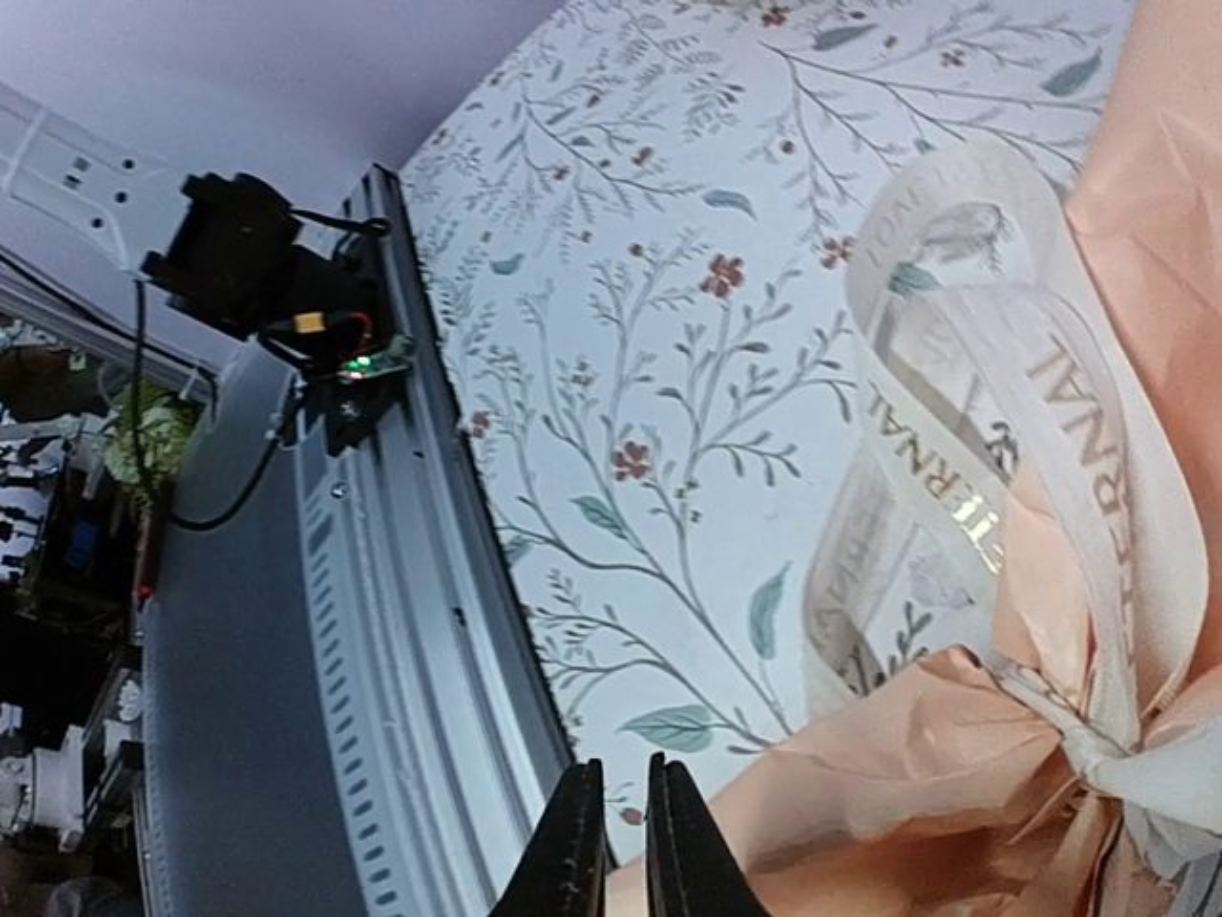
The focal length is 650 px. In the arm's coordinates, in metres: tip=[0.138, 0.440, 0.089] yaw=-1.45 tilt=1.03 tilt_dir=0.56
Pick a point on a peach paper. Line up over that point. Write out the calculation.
Peach paper: pixel (936, 797)
Going straight down, the gripper lands at: (734, 773)
Gap right in the picture ~ 0.040 m
Gap up in the picture ~ -0.009 m
Picture right, in the arm's axes = (cos(yaw), sin(yaw)) = (cos(-1.45), sin(-1.45)) = (0.121, -0.993)
Picture up, in the arm's axes = (-sin(yaw), cos(yaw)) = (0.993, 0.121)
Move = gap right * picture right + gap up * picture up = 0.040 * (0.121, -0.993) + (-0.009) * (0.993, 0.121) = (-0.004, -0.041) m
Goal = tip + move = (0.138, 0.440) + (-0.004, -0.041) = (0.134, 0.399) m
Length of the move = sqrt((-0.004)**2 + (-0.041)**2) = 0.041 m
Lined up before the move (within 0.02 m)? 0.041 >= 0.02, so no
